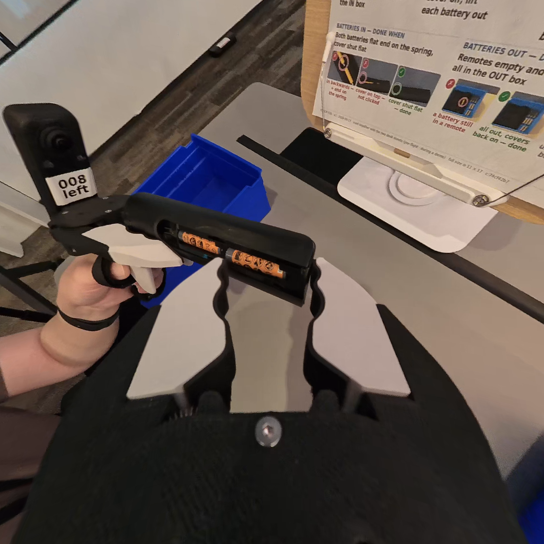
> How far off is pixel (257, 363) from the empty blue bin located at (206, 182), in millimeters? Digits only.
416
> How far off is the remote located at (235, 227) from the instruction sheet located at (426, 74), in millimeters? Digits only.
231
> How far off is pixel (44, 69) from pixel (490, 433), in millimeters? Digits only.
3040
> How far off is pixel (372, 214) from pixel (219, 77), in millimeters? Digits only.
2568
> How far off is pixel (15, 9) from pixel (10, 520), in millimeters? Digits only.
2844
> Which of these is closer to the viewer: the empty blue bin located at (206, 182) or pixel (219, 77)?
empty blue bin located at (206, 182)
